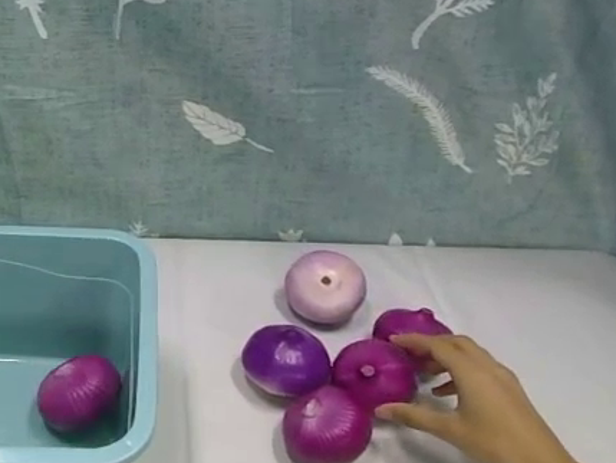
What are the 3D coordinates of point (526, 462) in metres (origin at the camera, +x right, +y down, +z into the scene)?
(0.146, 0.180, 0.568)

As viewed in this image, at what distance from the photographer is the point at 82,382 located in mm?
584

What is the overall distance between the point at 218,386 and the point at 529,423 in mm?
262

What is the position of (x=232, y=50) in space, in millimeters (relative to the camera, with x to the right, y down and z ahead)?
(-68, -183, 642)

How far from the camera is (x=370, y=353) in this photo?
2.224ft

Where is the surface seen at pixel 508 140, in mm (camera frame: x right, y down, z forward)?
(200, -107, 805)

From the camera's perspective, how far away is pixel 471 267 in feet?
2.98

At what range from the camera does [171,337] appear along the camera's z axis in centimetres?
72.6

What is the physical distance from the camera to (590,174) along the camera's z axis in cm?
86.6

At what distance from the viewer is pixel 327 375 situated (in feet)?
2.22

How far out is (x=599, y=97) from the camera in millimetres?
774

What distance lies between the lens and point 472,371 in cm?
61.0

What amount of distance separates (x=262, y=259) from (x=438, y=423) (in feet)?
0.94

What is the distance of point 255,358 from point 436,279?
28.6 centimetres

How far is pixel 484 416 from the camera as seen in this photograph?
1.913ft
